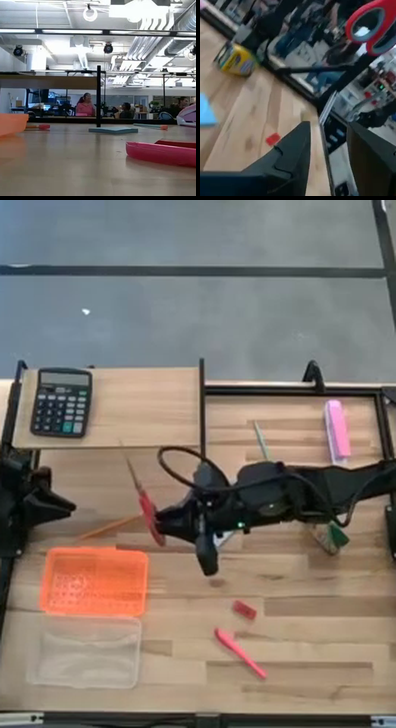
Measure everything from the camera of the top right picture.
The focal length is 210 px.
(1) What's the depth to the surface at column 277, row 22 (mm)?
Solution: 706 mm
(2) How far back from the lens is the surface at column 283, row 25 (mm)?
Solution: 720 mm
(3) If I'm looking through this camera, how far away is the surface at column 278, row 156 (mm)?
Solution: 68 mm
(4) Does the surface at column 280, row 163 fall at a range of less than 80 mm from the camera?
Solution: yes
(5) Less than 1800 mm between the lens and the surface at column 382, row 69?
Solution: no
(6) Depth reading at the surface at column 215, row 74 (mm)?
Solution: 535 mm
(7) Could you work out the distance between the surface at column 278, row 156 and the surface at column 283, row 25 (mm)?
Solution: 708 mm
